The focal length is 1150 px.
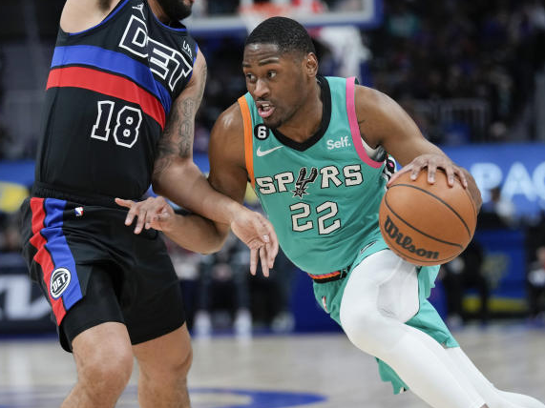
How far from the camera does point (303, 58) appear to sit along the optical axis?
4319 mm

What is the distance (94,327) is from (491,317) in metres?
11.8

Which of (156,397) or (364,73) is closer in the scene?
(156,397)

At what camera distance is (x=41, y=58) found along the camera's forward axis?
22.9 metres

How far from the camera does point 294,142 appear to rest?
4439mm

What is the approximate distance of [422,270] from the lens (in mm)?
4457

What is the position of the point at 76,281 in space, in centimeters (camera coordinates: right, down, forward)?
(-69, 27, 404)

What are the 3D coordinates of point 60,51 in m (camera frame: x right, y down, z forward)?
(-0.79, -0.57, 4.31)

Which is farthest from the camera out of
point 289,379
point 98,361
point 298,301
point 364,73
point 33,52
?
point 33,52

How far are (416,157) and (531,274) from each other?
37.1 feet

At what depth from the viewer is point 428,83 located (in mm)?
19332

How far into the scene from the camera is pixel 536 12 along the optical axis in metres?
20.6

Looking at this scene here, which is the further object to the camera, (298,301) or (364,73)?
(364,73)

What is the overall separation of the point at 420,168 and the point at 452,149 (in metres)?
13.3

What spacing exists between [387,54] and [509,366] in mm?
11873

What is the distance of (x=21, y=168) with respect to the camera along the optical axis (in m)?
18.3

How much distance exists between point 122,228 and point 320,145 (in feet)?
2.66

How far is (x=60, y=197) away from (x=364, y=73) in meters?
15.3

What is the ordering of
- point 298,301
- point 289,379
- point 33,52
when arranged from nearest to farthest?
point 289,379
point 298,301
point 33,52

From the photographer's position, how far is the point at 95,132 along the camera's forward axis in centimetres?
421

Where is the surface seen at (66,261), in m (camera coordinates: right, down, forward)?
(-0.73, 0.20, 4.10)

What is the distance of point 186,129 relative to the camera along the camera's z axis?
4521mm

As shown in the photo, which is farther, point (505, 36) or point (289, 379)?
point (505, 36)
